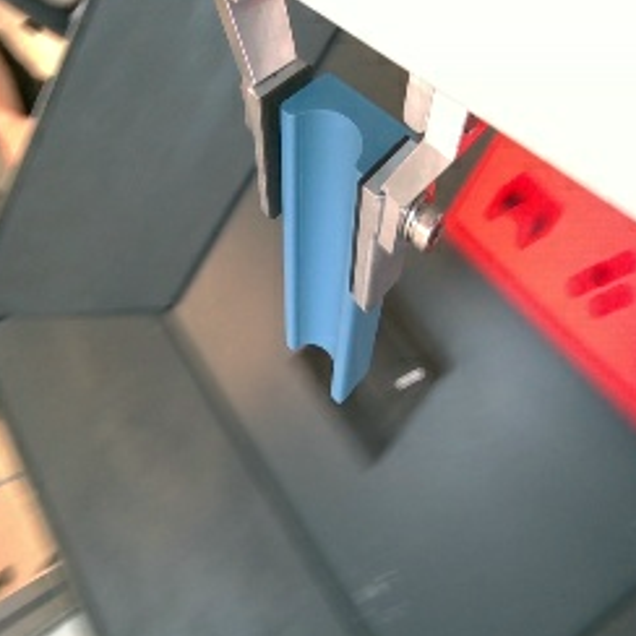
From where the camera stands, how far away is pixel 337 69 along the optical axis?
45.9 cm

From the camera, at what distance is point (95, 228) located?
1.584 feet

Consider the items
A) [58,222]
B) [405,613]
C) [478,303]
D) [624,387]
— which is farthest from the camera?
[58,222]

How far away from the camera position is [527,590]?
1.276 ft

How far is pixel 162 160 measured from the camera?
469 mm

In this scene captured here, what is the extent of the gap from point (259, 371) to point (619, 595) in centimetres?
38.7

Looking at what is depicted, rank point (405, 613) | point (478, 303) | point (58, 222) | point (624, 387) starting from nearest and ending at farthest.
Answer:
point (624, 387)
point (478, 303)
point (405, 613)
point (58, 222)

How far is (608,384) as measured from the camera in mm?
335

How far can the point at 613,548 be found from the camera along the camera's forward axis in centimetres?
36.4

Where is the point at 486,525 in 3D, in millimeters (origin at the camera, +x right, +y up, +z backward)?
(165, -153, -403)

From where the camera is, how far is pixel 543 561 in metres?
0.384

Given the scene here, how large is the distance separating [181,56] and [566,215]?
0.394m

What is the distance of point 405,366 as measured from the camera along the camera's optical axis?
1.393 feet

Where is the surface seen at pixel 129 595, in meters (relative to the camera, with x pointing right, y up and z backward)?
(-0.195, -0.215, -0.412)

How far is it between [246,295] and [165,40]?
8.99 inches

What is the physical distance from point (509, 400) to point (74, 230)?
0.504 meters

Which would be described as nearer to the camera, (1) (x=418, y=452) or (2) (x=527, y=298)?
(2) (x=527, y=298)

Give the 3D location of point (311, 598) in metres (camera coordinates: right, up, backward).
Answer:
(-0.007, -0.230, -0.443)

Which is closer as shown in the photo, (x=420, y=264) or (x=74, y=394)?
(x=420, y=264)

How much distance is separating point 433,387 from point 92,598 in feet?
1.260

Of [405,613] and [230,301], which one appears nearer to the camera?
[405,613]

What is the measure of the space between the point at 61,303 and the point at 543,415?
562 millimetres

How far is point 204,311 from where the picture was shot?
527 mm
